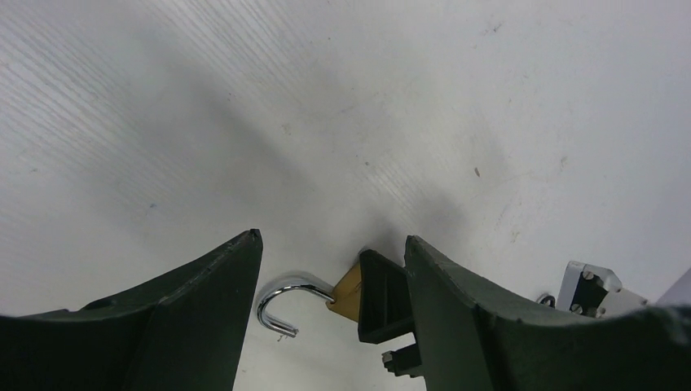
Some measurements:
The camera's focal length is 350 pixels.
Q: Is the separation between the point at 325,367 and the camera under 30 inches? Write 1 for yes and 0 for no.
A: 1
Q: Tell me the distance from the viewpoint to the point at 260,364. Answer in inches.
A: Its depth is about 12.7 inches.
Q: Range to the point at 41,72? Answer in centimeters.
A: About 17.2 centimeters.
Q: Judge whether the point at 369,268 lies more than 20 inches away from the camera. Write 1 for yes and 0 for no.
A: 0
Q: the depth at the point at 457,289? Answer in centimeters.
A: About 8.6 centimeters.
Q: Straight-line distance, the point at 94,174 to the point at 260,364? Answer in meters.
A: approx 0.217 meters
